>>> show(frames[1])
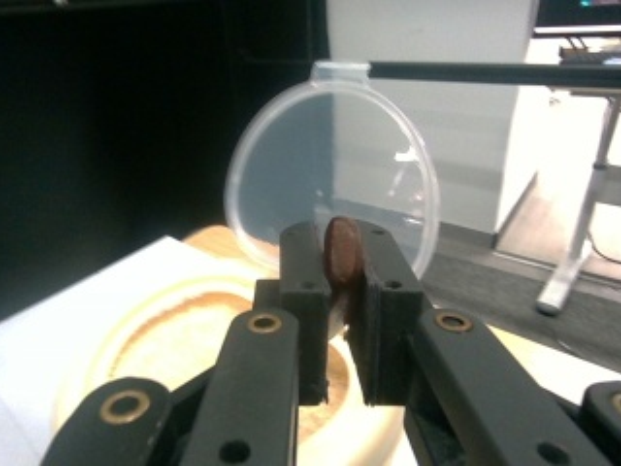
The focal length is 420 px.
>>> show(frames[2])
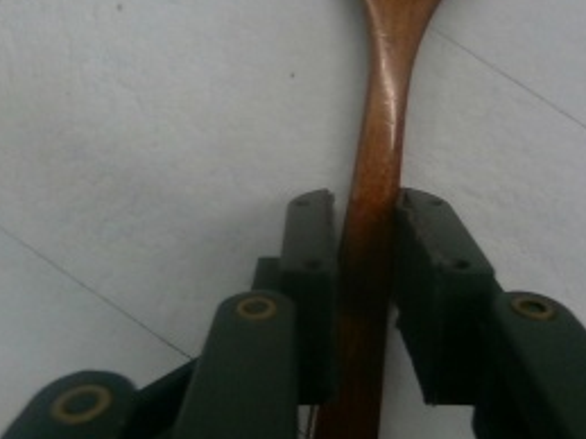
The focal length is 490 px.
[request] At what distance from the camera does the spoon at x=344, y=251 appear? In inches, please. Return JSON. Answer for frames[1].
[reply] {"estimate_in": 3.8}
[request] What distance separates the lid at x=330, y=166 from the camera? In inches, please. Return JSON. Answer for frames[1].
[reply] {"estimate_in": 10.7}
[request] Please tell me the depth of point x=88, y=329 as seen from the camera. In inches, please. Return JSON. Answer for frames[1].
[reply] {"estimate_in": 19.5}
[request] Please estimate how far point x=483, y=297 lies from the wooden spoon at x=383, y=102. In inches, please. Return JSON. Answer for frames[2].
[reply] {"estimate_in": 1.5}
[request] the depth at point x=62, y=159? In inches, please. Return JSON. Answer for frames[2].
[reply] {"estimate_in": 4.6}
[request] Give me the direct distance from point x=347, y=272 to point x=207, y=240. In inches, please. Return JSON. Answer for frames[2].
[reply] {"estimate_in": 1.5}
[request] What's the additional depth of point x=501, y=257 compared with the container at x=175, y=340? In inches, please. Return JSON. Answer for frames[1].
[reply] {"estimate_in": 60.1}
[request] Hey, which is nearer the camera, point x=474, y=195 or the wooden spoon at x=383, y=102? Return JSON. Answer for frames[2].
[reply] {"estimate": "wooden spoon at x=383, y=102"}
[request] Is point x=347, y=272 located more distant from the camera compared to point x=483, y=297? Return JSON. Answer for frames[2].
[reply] {"estimate": true}
